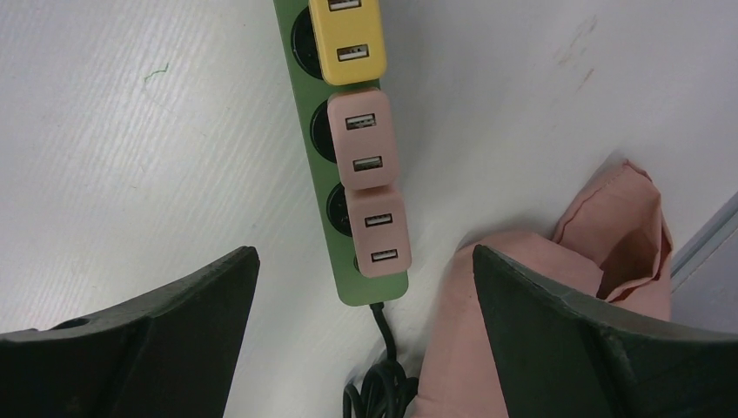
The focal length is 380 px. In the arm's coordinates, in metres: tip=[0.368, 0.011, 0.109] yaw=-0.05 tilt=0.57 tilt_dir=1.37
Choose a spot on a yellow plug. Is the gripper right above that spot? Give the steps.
Yellow plug: pixel (346, 19)
Going straight down, the gripper lands at: (358, 229)
Error right in the image ≈ -0.004 m
Error up in the image ≈ 0.087 m
Image right, in the arm's axes = (cos(yaw), sin(yaw)) = (cos(-0.05), sin(-0.05)) = (0.999, -0.050)
Image up, in the arm's axes = (-sin(yaw), cos(yaw)) = (0.050, 0.999)
Move = error right × image right + error up × image up = -0.004 × (0.999, -0.050) + 0.087 × (0.050, 0.999) = (0.000, 0.087) m
Target = tip + move = (0.368, 0.011) + (0.000, 0.087) = (0.368, 0.098) m
Length of the move = √(0.000² + 0.087²) = 0.087 m
Lined up (within 0.02 m)? 0.087 ≥ 0.02, so no
